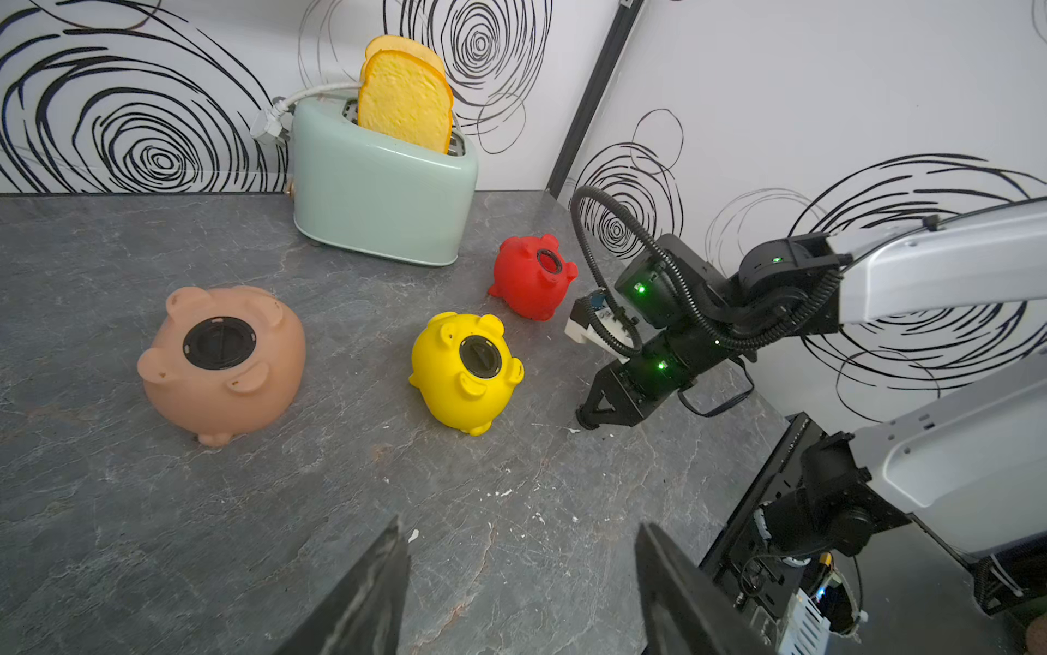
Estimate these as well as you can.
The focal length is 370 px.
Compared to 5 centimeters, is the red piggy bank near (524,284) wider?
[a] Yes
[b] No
a
